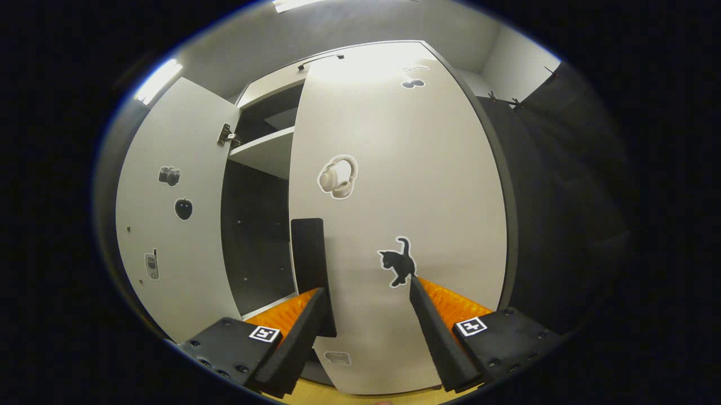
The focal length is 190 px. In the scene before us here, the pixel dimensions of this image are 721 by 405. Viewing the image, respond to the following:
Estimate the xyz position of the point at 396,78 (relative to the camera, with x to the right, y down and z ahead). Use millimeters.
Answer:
(53, -226, 208)

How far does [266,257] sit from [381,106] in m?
0.521

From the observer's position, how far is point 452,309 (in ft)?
0.282

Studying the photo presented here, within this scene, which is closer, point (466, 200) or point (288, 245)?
point (466, 200)

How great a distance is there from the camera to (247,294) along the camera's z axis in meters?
0.359

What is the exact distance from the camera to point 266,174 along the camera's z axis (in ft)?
1.606

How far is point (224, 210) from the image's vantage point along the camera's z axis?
0.327 metres

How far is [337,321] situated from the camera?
185 millimetres

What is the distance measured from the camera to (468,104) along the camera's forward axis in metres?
0.183

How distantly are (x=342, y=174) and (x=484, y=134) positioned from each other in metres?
0.192

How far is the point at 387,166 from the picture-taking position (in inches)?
7.62

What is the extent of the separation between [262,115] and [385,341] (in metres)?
0.633

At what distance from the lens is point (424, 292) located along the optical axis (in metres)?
0.116

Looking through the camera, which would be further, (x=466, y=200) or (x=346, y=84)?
(x=346, y=84)

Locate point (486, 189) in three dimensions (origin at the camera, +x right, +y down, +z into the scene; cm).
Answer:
(14.2, -2.2, 16.9)

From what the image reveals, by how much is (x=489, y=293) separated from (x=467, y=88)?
33.2 cm

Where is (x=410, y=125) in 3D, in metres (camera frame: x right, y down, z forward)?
(0.060, -0.112, 0.194)

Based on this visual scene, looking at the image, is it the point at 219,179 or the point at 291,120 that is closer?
the point at 219,179

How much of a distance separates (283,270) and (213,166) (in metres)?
0.438

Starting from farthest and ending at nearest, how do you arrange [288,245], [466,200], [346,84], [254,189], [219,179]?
[288,245], [254,189], [219,179], [346,84], [466,200]

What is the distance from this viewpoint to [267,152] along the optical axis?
35.0cm

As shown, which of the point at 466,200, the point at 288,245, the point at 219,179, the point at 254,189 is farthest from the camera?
the point at 288,245

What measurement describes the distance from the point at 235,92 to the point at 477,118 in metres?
0.608
